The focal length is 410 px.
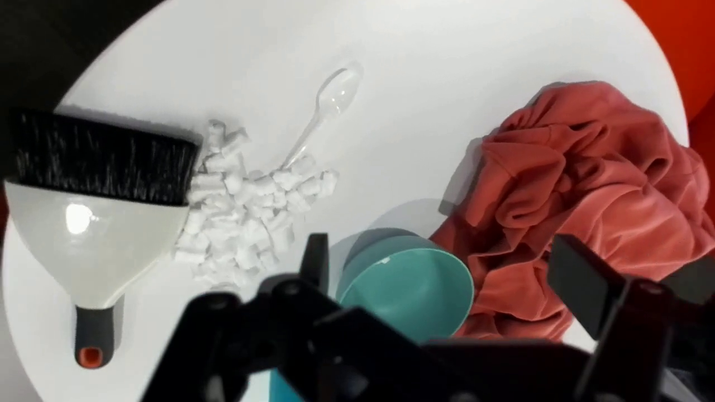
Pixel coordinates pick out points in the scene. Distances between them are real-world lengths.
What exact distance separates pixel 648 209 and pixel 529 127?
17.9 cm

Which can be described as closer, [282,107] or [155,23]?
[155,23]

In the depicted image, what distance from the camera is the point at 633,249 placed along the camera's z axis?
21.20 inches

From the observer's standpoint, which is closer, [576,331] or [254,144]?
[254,144]

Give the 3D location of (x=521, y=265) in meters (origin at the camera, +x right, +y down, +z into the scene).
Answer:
(0.199, 0.077, 0.504)

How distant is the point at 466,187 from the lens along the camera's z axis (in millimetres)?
518

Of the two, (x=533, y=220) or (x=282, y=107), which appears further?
(x=533, y=220)

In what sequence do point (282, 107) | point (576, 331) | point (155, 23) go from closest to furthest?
point (155, 23) < point (282, 107) < point (576, 331)

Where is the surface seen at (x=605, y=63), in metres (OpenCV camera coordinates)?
(0.289, -0.164, 0.483)

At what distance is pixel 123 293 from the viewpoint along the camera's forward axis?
44.8cm

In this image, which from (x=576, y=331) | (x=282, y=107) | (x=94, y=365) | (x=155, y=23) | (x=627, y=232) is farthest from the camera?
(x=576, y=331)

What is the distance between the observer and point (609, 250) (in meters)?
0.52

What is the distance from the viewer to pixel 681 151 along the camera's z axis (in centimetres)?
54.3

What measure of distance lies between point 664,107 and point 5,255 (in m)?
0.78

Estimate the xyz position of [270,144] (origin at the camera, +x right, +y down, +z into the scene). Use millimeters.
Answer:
(-90, -59, 413)

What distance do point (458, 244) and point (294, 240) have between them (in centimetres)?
21.2

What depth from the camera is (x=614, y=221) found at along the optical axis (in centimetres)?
49.4

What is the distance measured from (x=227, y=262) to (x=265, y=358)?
364 millimetres

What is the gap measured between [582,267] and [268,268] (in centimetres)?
39.6

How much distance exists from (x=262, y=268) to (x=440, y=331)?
0.26 metres

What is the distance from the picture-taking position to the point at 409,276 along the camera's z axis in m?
0.55

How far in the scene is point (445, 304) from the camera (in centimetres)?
55.1

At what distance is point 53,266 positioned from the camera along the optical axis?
37.9 centimetres
